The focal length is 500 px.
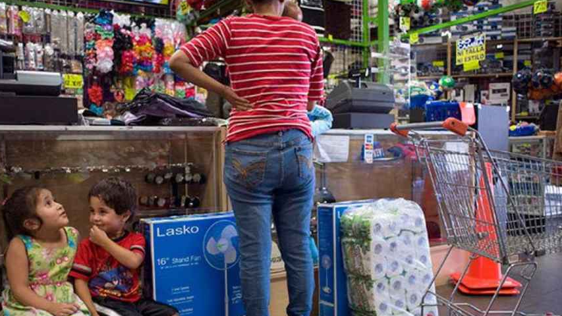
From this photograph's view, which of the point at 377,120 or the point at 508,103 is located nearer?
the point at 377,120

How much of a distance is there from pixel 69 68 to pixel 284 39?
3.32 m

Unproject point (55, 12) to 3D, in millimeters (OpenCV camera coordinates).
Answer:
(-2052, -1319, 4551)

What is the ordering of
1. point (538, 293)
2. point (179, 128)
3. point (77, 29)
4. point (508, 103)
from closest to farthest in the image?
point (179, 128) → point (538, 293) → point (77, 29) → point (508, 103)

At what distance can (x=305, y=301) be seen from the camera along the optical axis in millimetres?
2060

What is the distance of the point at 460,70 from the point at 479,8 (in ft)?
3.63

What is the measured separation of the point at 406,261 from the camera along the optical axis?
2.58 metres

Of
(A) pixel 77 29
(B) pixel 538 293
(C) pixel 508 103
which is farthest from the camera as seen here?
(C) pixel 508 103

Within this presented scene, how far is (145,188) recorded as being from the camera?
3.02 metres

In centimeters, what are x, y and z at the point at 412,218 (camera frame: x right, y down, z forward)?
(68, 31, 263)

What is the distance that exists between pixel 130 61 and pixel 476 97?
256 inches

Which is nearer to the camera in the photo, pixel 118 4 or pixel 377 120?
pixel 377 120

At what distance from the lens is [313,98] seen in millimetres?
2215

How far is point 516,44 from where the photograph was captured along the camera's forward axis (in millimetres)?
8509

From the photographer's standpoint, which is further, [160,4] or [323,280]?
[160,4]

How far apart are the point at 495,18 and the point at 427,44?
121 cm

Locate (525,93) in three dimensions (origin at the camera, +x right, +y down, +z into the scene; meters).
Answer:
(3.55, -0.93, 7.34)

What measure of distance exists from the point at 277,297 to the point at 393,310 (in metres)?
0.59

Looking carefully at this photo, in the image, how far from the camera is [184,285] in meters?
2.23

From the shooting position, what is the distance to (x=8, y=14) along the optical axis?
431 cm

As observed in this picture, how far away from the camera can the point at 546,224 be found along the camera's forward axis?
7.72ft

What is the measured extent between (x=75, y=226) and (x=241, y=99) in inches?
56.5

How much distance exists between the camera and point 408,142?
348cm
